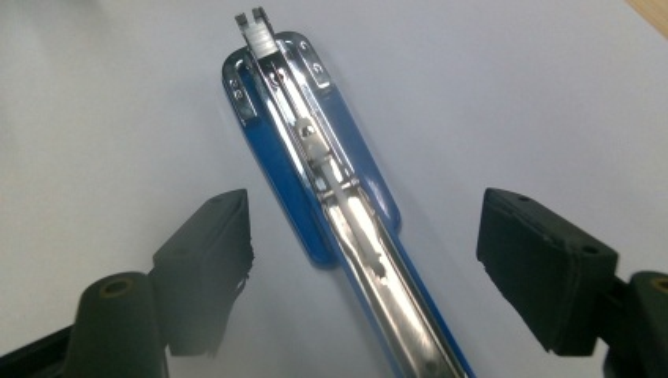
How far apart are the spot at pixel <640, 235> and the spot at pixel <460, 147> in real space, point to point in m? Roughly is fine. -> The distance is about 0.09 m.
the camera and the spot at pixel <46, 238> more than 0.3 m apart? Reply YES or NO. -> NO
Is the gap between the camera and the spot at pixel <612, 153> smaller than 0.1 m? Reply YES or NO. -> NO
How far is the spot at pixel <100, 259> to the spot at pixel <612, 153> in m? Roughly is fine. -> roughly 0.27 m
How far does the spot at pixel <142, 241> lie from the point of view of this shot in m? Roughly is fine. -> Somewhere near 0.17 m.
What depth does the camera see the spot at pixel <394, 266> at in m? Roughly is fine. -> Roughly 0.13 m.
